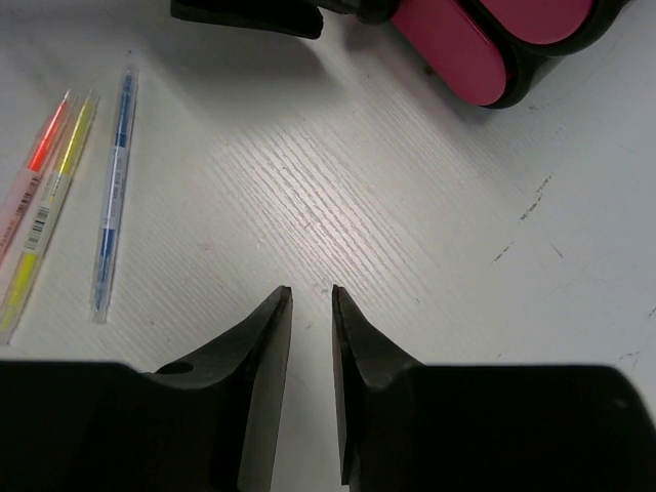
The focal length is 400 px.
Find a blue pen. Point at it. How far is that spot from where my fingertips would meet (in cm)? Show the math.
Where the fingertips would meet: pixel (311, 296), depth ~ 14.9 cm
Blue pen: pixel (117, 171), depth ~ 23.4 cm
Forward = object depth - fingertip depth = 23.4 - 14.9 = 8.5 cm
Right of the fingertips ~ -11.8 cm
Down from the fingertips ~ -6.4 cm
Distance = sqrt(forward**2 + right**2 + down**2) = sqrt(8.5**2 + (-11.8)**2 + (-6.4)**2) = 15.9 cm
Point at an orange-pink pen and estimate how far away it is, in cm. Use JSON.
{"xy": [24, 189], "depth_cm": 23.1}
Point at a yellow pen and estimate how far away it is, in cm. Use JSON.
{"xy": [53, 197], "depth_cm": 23.0}
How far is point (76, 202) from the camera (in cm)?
23.4
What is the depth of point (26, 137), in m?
0.23
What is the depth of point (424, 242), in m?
0.25
